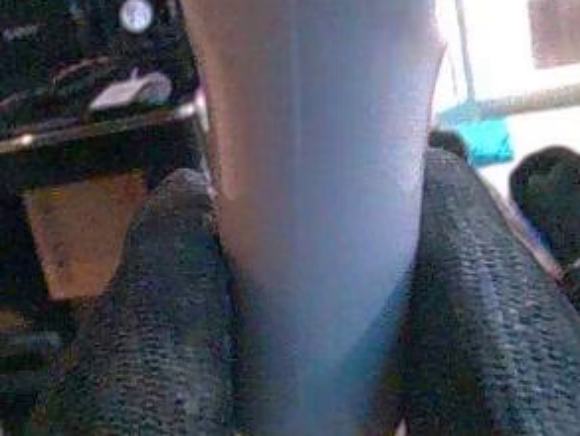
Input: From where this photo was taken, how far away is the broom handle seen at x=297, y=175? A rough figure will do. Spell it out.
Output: sixty-nine millimetres
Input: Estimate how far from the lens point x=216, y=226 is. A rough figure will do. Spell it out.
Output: eighty-one millimetres
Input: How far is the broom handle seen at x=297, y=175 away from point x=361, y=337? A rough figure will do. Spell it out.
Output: eighteen millimetres
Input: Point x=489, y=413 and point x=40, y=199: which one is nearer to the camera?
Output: point x=489, y=413
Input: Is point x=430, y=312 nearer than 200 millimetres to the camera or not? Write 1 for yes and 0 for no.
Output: 1
